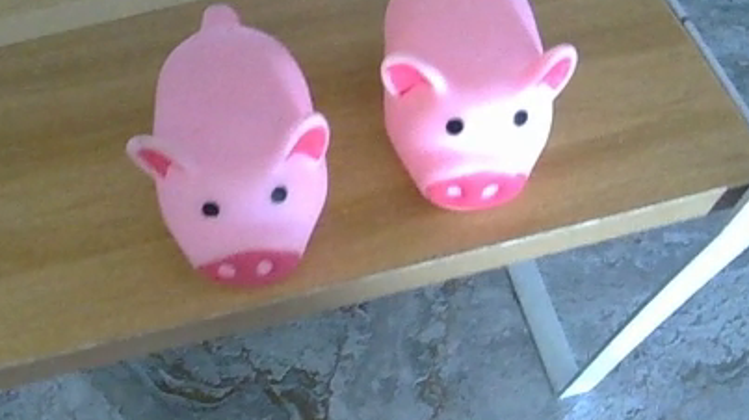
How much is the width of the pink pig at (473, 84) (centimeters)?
3.9
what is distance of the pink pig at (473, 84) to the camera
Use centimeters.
12.2
